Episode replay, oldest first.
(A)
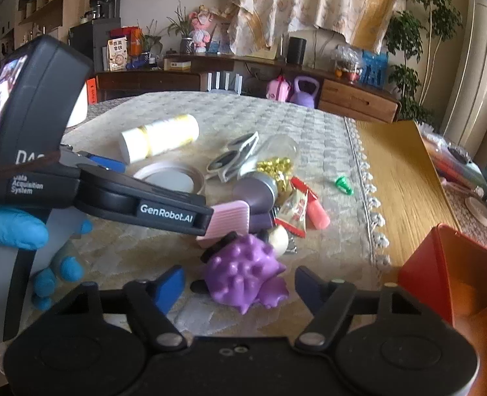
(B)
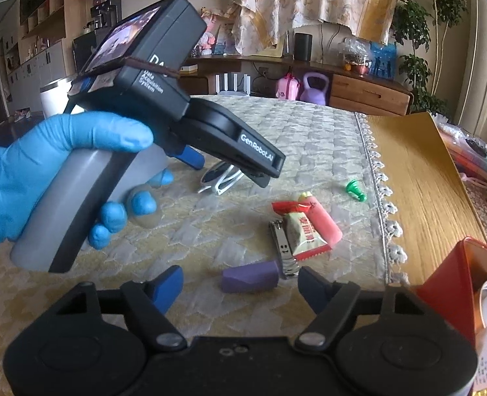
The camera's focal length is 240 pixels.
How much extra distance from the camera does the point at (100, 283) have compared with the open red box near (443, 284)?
42 millimeters
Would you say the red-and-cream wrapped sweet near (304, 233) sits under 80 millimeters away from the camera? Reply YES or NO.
NO
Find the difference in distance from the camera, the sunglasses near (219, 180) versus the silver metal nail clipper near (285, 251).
60 millimeters
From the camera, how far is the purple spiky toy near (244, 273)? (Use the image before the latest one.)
137 millimeters
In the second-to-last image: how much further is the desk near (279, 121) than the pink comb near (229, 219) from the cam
253 millimeters
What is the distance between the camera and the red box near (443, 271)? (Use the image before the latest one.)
120 millimeters
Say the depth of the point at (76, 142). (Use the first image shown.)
341 millimeters
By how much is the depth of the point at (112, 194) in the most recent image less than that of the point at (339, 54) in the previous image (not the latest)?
1166 millimeters
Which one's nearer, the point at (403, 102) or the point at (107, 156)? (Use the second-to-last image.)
the point at (107, 156)
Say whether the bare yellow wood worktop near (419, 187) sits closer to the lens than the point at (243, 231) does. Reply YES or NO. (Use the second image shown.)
NO
